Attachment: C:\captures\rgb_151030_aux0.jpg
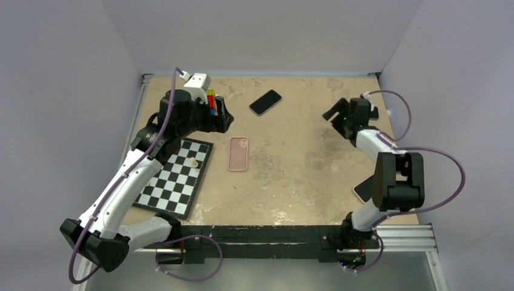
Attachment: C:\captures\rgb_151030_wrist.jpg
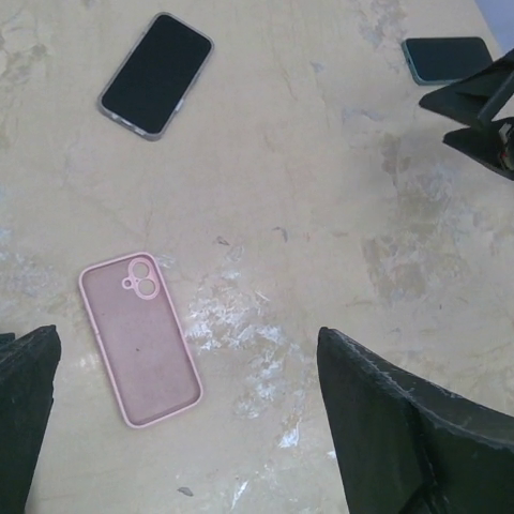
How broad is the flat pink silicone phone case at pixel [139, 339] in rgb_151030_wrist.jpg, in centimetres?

About 7.6 cm

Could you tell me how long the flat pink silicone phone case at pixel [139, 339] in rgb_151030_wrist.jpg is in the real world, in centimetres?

About 15.5 cm

